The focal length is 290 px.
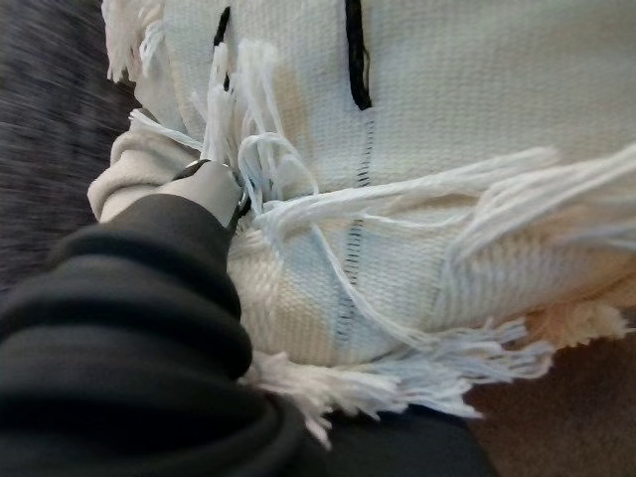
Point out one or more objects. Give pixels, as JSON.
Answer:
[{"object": "dark grey fabric", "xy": [51, 100]}, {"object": "cushion", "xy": [447, 148]}]

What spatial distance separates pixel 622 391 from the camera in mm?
259
